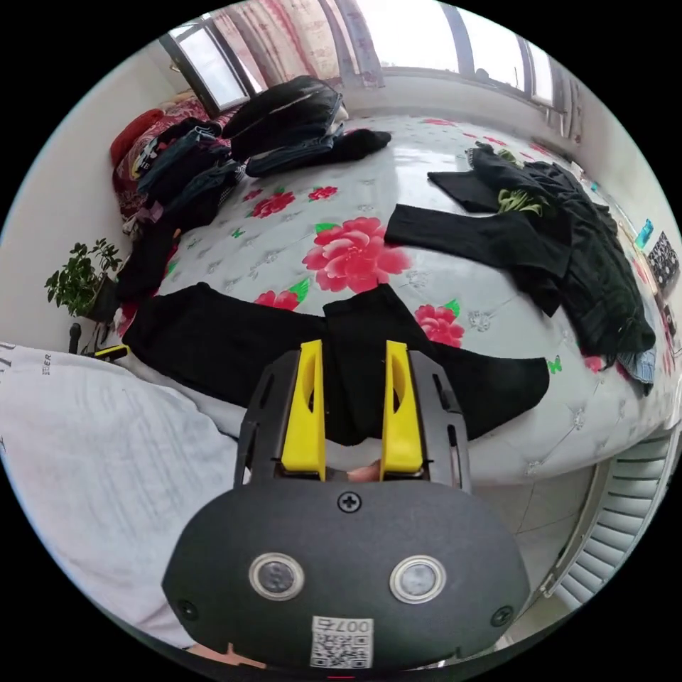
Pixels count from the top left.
<question>Which one is more in the foreground, the point at <496, 460> or the point at <203, 333>?</question>
<answer>the point at <496, 460></answer>
<question>Kindly provide the distance between the point at <213, 411> and the point at <474, 313>. No need to be exact.</question>
<answer>approx. 502 millimetres</answer>
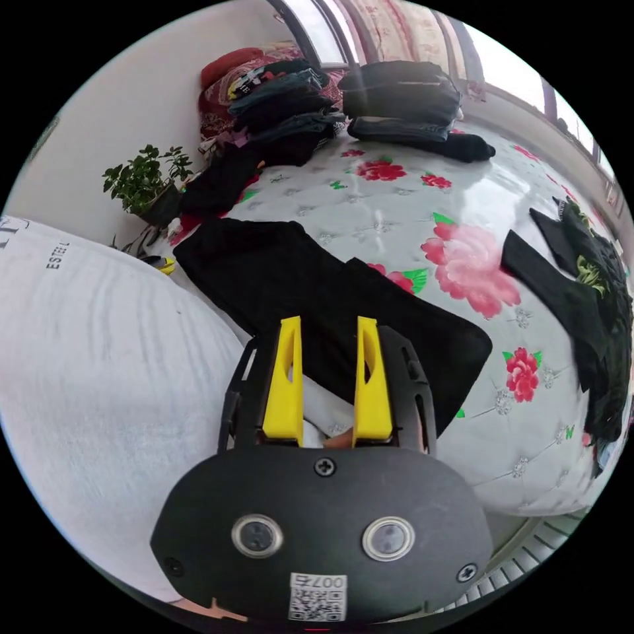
<question>Which one is more in the foreground, the point at <179, 214> or the point at <459, 258>?</question>
<answer>the point at <459, 258></answer>
<question>Kindly provide the distance between the point at <459, 258> and the point at <255, 329>. No need to be exact.</question>
<answer>approx. 415 millimetres</answer>
